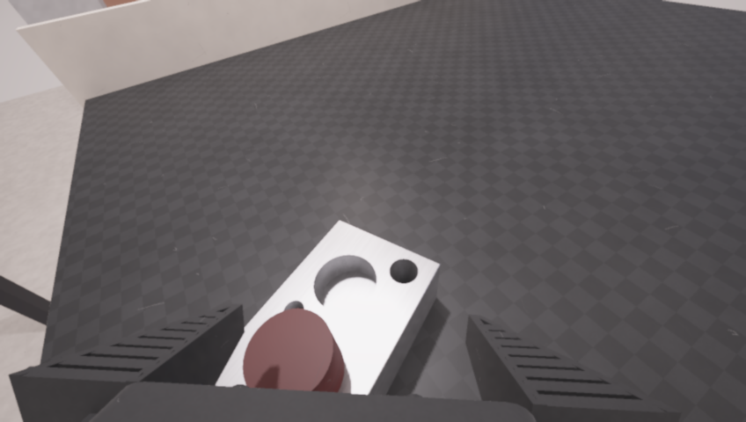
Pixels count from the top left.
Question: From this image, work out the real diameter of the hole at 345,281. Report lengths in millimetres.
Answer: 41 mm.

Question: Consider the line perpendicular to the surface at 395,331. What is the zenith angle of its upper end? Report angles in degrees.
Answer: 1°.

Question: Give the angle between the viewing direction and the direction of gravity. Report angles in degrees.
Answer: 43°.

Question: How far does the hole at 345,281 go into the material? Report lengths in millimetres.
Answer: 22 mm.

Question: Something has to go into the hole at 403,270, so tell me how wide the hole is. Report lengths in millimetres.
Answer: 19 mm.

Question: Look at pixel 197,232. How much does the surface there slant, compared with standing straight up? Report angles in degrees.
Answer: 90°.

